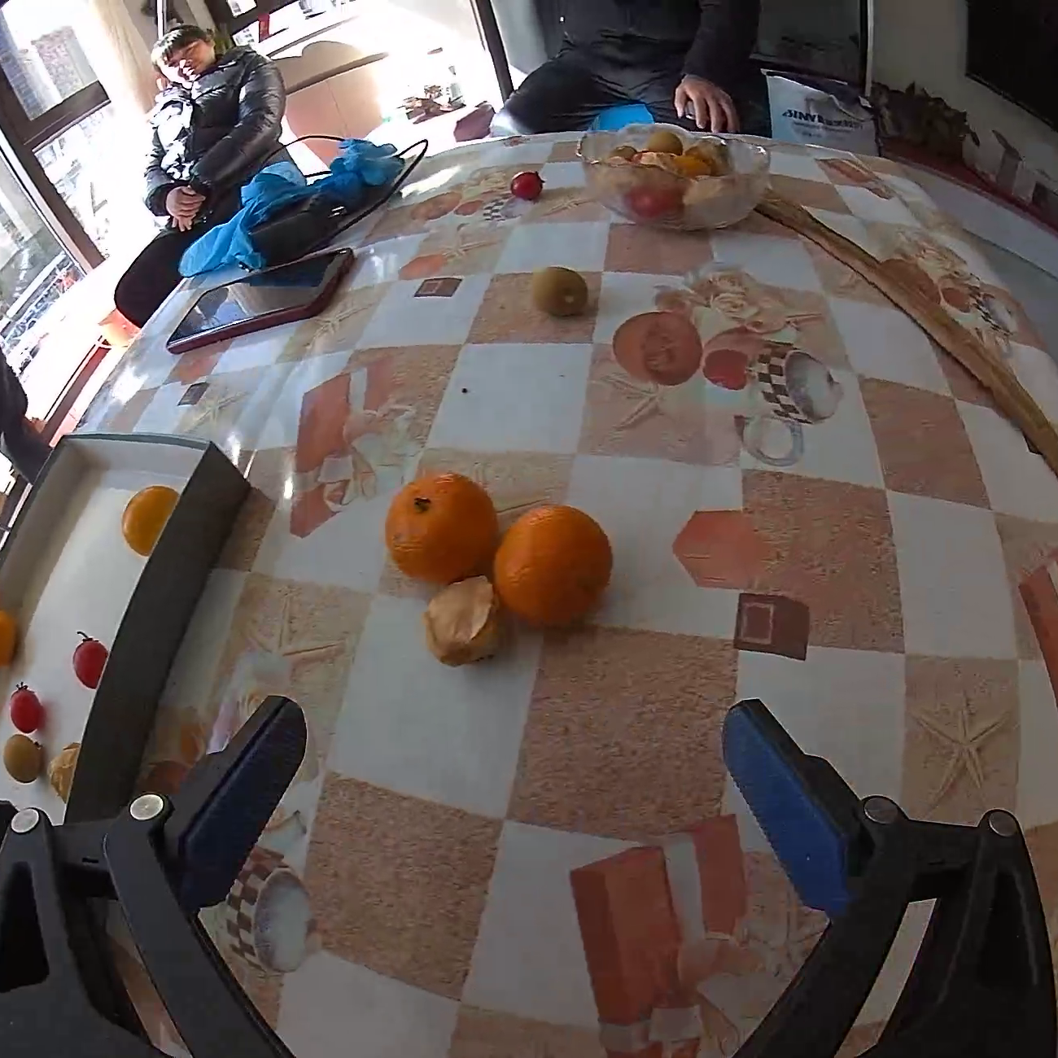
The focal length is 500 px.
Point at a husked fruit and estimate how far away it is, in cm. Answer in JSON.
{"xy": [463, 621], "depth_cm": 14.4}
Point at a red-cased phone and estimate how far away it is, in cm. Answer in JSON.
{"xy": [262, 302], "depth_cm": 29.2}
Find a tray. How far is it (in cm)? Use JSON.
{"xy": [197, 505], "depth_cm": 18.5}
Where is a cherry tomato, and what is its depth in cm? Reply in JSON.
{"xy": [526, 185], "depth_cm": 28.7}
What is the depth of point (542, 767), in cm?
14.1
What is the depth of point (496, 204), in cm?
30.3
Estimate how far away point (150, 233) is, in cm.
104.8
